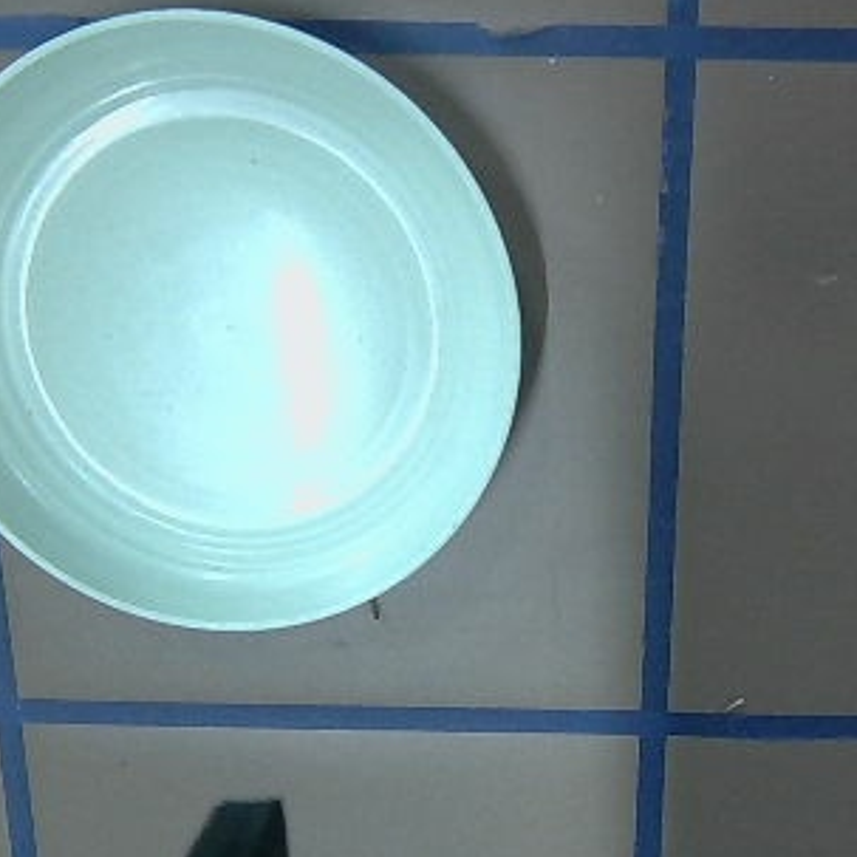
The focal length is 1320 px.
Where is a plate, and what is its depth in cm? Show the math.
Position in the image: (210, 329)
Opposite edges: (209, 12), (209, 626)
Size in the image = 626 − 12 = 614 px
Real size ≈ 19.4 cm
Distance = focal length × real size ÷ size in the image = 1320 × 19.4 ÷ 614 = 41.7 cm
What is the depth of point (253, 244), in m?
0.426
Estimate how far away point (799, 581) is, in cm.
46.5
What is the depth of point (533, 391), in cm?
44.5
